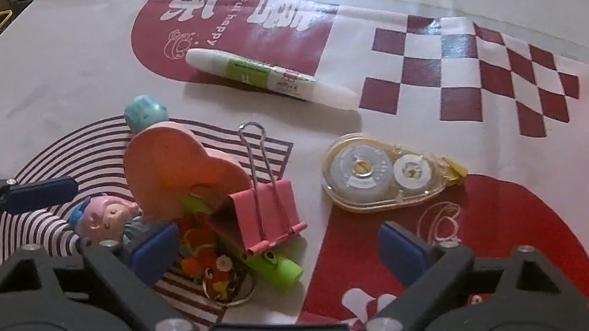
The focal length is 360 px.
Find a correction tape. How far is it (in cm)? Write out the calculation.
Pixel: (368, 173)
Edge pixels: (323, 162), (435, 195)
Apparent size = √((435 - 323)² + (195 - 162)²) = 117 px
Physical size ≈ 7.1 cm
Depth = focal length · physical size / apparent size = 360 · 7.1 / 117 = 21.8 cm
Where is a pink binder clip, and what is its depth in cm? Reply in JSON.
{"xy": [259, 216], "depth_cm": 17.5}
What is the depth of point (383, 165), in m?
0.208
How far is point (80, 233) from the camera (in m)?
0.190
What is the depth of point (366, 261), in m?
0.189
